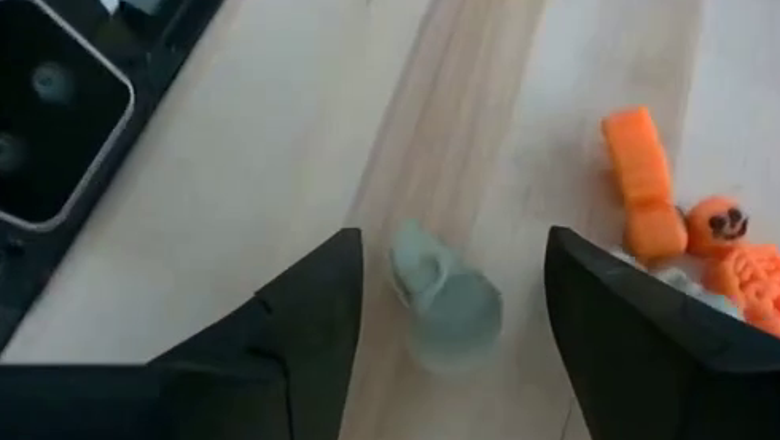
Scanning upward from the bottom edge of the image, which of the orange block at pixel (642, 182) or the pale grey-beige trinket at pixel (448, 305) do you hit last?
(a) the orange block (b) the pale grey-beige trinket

a

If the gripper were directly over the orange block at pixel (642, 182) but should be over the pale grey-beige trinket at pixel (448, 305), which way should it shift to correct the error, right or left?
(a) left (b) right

a

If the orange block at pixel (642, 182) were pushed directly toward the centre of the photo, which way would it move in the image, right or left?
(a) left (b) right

a

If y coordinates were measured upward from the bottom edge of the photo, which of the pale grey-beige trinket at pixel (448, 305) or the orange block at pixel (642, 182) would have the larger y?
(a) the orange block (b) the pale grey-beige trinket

a

